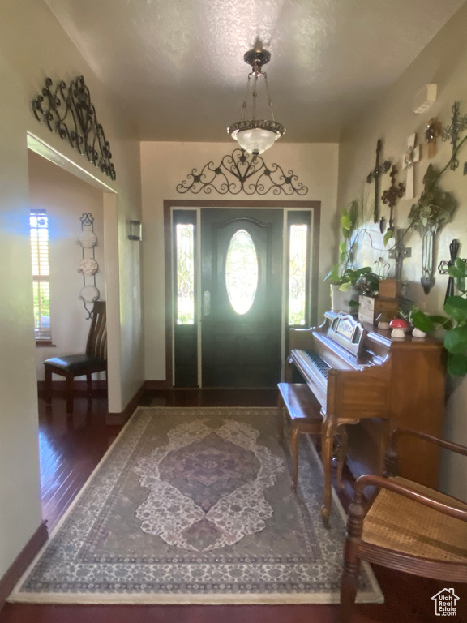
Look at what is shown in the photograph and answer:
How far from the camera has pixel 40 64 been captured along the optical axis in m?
1.96

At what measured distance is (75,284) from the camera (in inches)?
170

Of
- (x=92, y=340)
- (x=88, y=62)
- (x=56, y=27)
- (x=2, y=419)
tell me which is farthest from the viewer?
(x=92, y=340)

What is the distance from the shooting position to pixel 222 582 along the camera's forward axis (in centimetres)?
178

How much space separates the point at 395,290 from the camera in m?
2.50

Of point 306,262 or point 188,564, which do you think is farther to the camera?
point 306,262

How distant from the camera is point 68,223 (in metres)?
4.25

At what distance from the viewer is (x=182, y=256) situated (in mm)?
4395

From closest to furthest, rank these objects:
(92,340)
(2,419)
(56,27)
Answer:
(2,419) < (56,27) < (92,340)

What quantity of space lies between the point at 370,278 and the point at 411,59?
4.77ft

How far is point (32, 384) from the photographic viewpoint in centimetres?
192

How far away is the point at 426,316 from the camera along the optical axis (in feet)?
6.54

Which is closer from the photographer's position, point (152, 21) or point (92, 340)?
point (152, 21)

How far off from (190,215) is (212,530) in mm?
3219

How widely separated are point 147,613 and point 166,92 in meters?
3.31

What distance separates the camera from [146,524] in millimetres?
2182

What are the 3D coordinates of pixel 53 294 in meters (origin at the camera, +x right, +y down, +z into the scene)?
(-2.05, -0.20, 4.35)

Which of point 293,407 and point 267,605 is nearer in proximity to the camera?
point 267,605

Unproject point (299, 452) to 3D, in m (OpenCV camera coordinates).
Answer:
(0.53, 1.12, 3.05)

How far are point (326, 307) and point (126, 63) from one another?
3.03m

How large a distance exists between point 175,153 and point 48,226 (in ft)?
5.38

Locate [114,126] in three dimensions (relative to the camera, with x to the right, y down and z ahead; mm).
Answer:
(-1004, -1559, 3229)

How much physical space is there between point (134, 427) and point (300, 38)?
3.21m
